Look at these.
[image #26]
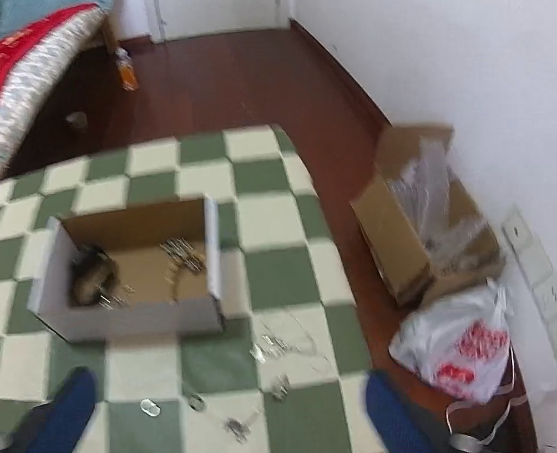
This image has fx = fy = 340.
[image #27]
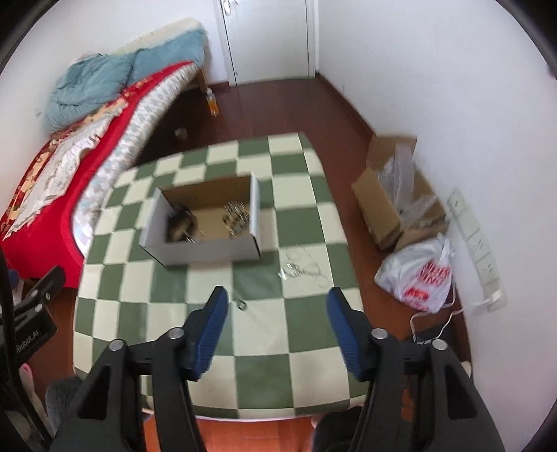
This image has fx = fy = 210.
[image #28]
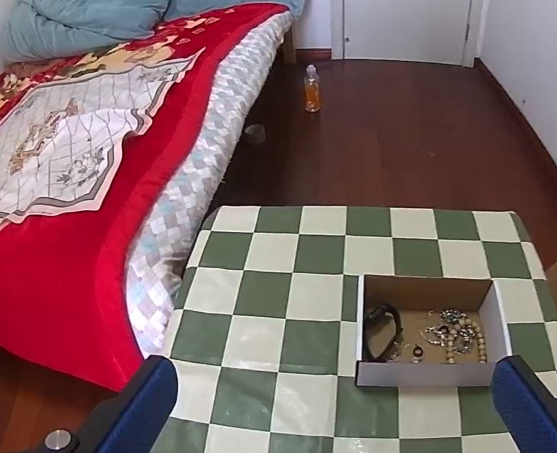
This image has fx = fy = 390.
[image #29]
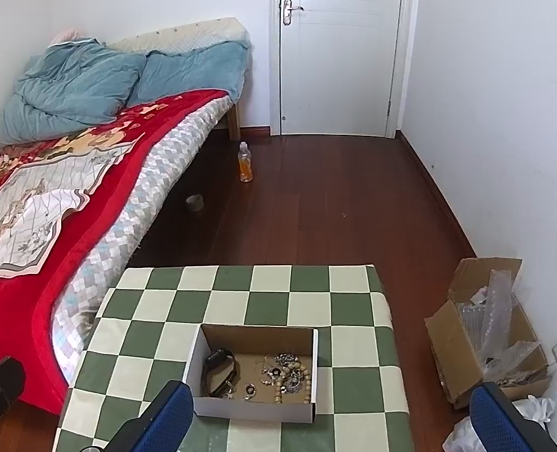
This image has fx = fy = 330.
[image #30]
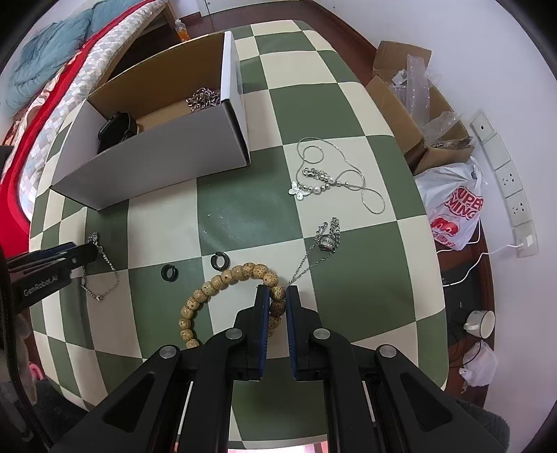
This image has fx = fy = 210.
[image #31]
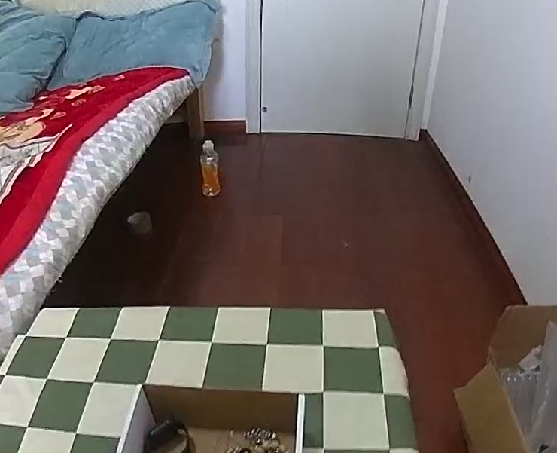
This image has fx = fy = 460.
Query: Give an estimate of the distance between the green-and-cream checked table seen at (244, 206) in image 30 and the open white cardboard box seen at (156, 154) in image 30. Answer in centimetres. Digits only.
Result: 7.6
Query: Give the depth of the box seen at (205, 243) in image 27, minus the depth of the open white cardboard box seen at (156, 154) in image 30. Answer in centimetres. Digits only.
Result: 16.0
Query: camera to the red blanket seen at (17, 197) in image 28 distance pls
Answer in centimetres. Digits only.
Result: 76.0
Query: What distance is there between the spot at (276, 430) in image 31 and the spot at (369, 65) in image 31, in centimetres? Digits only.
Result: 220.0
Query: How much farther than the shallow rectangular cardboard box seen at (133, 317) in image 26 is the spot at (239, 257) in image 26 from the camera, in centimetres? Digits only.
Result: 10.5
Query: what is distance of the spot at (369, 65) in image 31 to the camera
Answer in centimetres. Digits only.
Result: 233.7
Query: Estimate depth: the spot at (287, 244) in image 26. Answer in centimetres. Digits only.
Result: 40.1
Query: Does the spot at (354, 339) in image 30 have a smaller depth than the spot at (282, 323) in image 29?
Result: yep
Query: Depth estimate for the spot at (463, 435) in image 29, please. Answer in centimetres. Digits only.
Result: 63.6
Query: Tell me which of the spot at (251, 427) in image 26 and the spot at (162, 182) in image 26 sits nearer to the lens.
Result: spot at (251, 427) in image 26
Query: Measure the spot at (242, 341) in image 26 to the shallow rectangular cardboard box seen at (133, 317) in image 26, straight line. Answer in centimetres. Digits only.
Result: 11.0
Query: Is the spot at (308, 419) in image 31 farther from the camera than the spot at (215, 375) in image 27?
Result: yep
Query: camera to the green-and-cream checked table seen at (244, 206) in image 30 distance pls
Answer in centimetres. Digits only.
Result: 16.0
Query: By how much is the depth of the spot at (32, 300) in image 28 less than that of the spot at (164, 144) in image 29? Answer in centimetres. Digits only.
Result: 63.7
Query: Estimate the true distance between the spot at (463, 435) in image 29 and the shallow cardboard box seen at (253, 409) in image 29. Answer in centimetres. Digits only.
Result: 63.5
